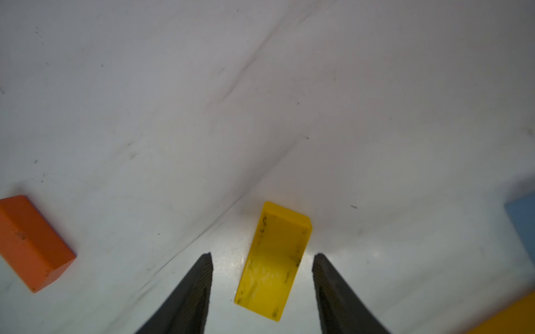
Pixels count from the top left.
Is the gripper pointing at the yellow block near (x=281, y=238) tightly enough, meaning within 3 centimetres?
yes

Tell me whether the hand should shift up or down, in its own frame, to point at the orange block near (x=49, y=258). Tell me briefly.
Go down.

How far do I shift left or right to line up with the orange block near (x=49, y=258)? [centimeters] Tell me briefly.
My estimate is 14.2 centimetres to the left.

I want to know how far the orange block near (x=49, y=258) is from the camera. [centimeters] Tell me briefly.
Approximately 12.5 centimetres.

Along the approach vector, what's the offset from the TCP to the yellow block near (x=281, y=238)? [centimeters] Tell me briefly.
About 1.3 centimetres along the axis.

